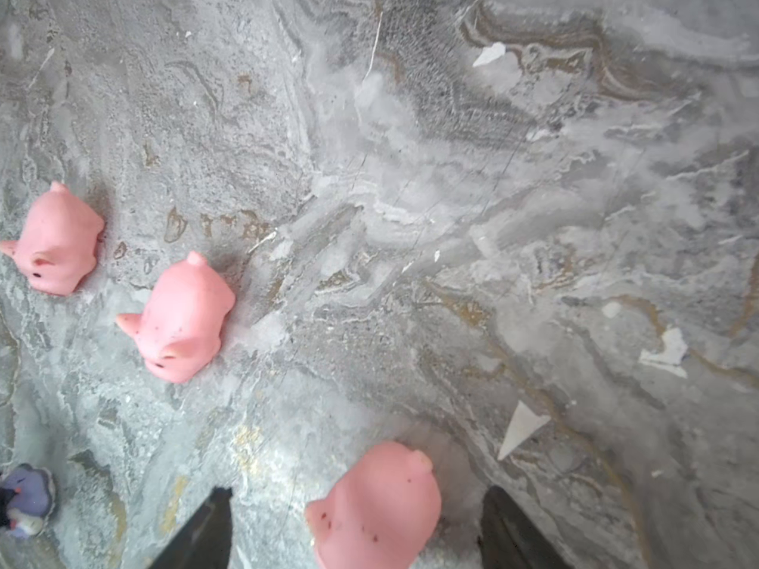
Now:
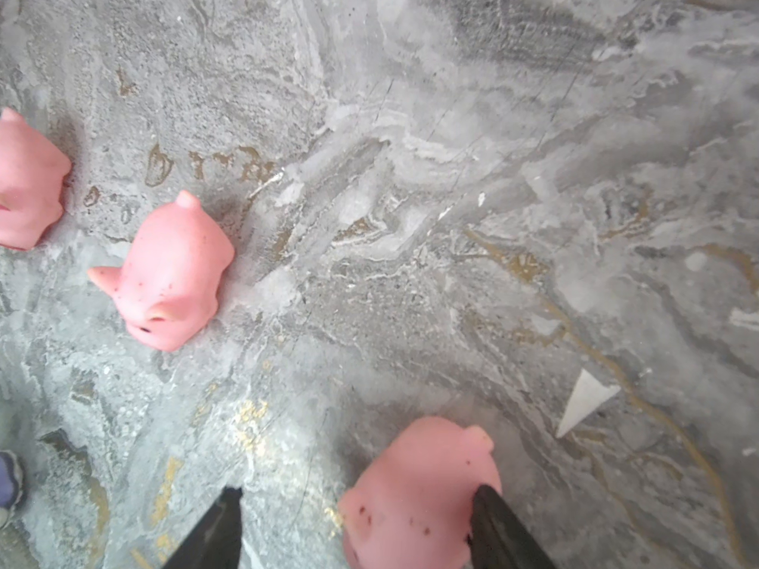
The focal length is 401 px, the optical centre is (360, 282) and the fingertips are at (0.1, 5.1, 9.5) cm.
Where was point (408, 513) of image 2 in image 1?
[361, 522]
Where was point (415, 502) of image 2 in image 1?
[366, 513]
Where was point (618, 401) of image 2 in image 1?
[548, 429]
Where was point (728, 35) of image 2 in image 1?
[635, 121]
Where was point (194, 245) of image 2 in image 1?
[200, 296]
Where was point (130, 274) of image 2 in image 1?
[148, 319]
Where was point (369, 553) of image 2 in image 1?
[332, 557]
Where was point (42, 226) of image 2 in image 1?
[79, 276]
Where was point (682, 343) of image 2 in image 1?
[600, 379]
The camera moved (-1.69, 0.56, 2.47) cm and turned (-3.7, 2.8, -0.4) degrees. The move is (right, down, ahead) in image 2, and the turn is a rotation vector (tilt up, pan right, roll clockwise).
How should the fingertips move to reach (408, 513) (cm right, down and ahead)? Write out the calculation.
Match in image 1: (361, 522)
Lens distortion: small
Without the rotation = (361, 522) rotated by (3.7, -2.8, 0.4) degrees = (340, 488)
Parallax in x = 340 − 408 = -68 px
Pixels from centre = 340 − 360 = -20 px
Depth = (focal length × move right − pixels from centre × move ahead) / parallax = (401 × (-1.69) − (-20) × 2.47) / (-68) = (-677.69 − (-49.4)) / (-68) = -628.29 / (-68) = 9.2 cm
Right of the camera ≈ 1.1 cm
Down from the camera ≈ 5.0 cm
From the fingertips = (right, down, depth) − fingertips = (1.1, 5.0, 9.2) − (0.1, 5.1, 9.5) = (1.0, -0.1, -0.3) cm
Would closing now pinch that exact spot? yes
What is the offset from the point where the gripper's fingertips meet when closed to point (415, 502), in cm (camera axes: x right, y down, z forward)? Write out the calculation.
Match in image 1: (366, 513)
Lens distortion: small
Without the rotation = (366, 513) rotated by (3.7, -2.8, 0.4) degrees = (345, 480)
Parallax in x = 345 − 415 = -70 px
Pixels from centre = 345 − 360 = -15 px
Depth = (focal length × move right − pixels from centre × move ahead) / parallax = (401 × (-1.69) − (-15) × 2.47) / (-70) = (-677.69 − (-37.05)) / (-70) = -640.64 / (-70) = 9.2 cm
Right of the camera ≈ 1.3 cm
Down from the camera ≈ 4.7 cm
From the fingertips = (right, down, depth) − fingertips = (1.3, 4.7, 9.2) − (0.1, 5.1, 9.5) = (1.2, -0.4, -0.3) cm
Would closing now pinch that exact spot? yes
